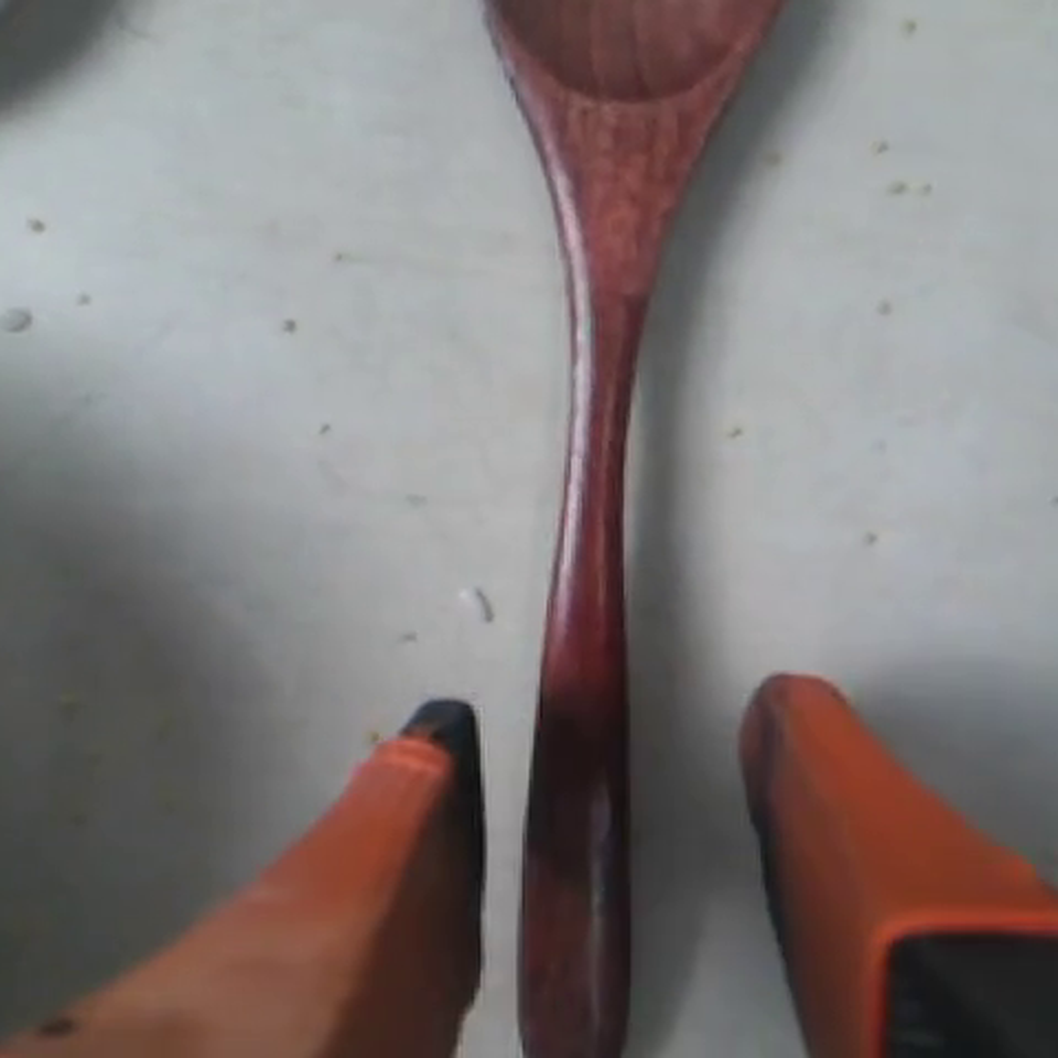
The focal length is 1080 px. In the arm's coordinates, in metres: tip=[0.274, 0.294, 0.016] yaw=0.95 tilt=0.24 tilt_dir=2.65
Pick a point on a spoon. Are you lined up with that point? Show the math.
Spoon: at (624, 82)
Going straight down, the gripper lands at: (625, 735)
Offset right in the image ≈ -0.003 m
Offset up in the image ≈ 0.079 m
Image right, in the arm's axes = (cos(yaw), sin(yaw)) = (cos(0.95), sin(0.95)) = (0.582, 0.813)
Image up, in the arm's axes = (-sin(yaw), cos(yaw)) = (-0.813, 0.582)
Move = offset right × image right + offset up × image up = -0.003 × (0.582, 0.813) + 0.079 × (-0.813, 0.582) = (-0.066, 0.044) m
Target = tip + move = (0.274, 0.294) + (-0.066, 0.044) = (0.208, 0.338) m
Length of the move = √((-0.066)² + 0.044²) = 0.079 m
Lined up (within 0.02 m)? 0.079 ≥ 0.02, so no
